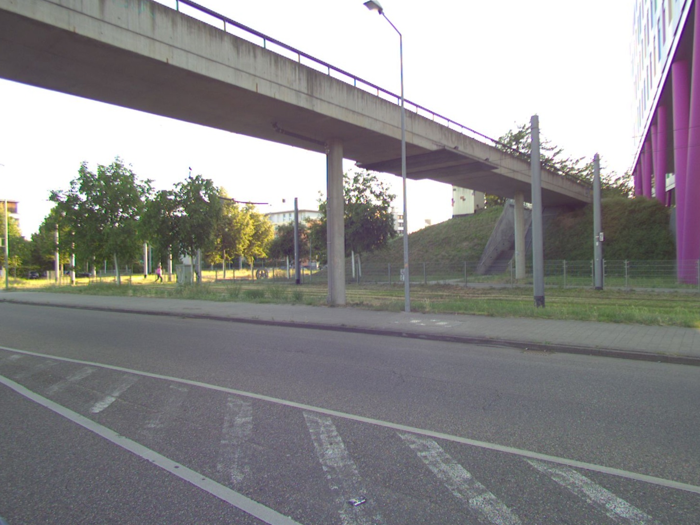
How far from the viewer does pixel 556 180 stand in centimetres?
3234

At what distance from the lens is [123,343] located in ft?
31.7

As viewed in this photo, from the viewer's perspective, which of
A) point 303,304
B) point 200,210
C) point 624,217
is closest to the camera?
point 303,304

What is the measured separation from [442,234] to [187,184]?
26.9 m

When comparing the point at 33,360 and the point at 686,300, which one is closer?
the point at 33,360

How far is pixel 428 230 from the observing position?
46589 mm

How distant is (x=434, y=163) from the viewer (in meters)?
21.7

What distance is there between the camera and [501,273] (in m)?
37.9

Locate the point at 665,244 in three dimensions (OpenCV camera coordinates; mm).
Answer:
(20257, -1143, 30770)

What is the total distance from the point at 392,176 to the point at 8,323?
17368mm

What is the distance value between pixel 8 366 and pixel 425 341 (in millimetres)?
7317

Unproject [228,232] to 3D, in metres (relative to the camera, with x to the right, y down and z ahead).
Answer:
(-13.92, -3.38, 54.83)

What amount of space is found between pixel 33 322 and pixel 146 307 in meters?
4.59

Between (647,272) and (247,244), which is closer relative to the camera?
(647,272)

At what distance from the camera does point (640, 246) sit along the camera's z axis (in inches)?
1240

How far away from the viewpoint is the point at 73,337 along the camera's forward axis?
10.4m

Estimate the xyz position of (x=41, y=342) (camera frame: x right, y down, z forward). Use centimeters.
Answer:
(-630, 159, 972)

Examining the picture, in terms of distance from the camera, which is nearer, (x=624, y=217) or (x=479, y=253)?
(x=624, y=217)

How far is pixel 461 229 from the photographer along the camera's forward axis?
43.8m

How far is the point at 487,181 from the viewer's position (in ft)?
89.3

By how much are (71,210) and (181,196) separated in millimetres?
8092

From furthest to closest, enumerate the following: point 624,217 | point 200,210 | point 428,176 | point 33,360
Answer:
point 624,217 > point 428,176 > point 200,210 > point 33,360

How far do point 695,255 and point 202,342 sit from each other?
24.4m
